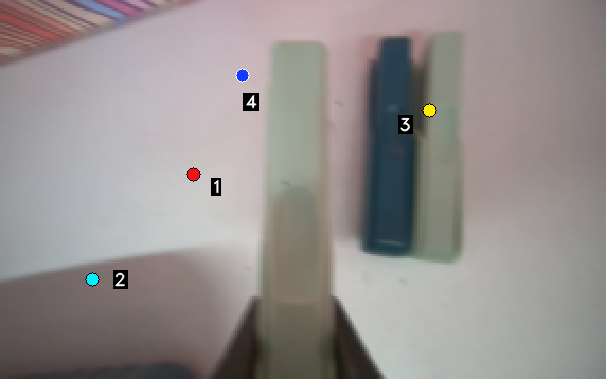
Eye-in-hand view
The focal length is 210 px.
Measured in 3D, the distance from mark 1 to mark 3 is 18.7 centimetres.
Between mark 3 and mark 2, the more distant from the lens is mark 2.
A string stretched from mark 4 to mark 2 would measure 21.9 centimetres.
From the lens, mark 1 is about 18.9 centimetres away.
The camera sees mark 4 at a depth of 19.8 centimetres.
